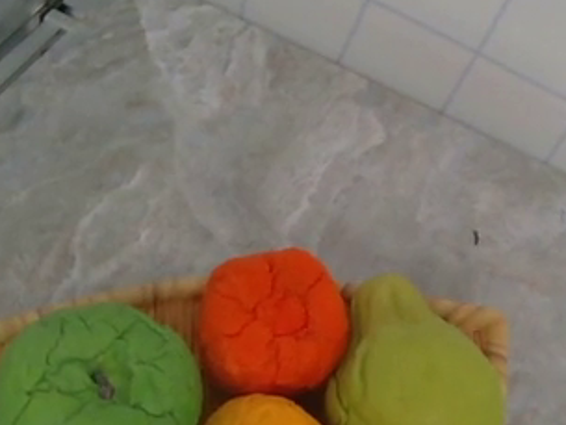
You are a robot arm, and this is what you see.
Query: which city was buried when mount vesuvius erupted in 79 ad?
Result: pompeii was buried by the eruption, along with nearby towns like herculaneum.
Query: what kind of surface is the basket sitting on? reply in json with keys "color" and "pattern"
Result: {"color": "grayish beige", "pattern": "marbled, stone-like"}
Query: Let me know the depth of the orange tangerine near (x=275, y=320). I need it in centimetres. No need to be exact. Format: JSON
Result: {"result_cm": 28}
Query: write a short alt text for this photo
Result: colorful fruit-shaped objects sit in a woven basket on a marbled counter.
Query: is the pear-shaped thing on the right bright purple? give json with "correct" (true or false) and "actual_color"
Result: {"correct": false, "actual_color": "yellowish green"}
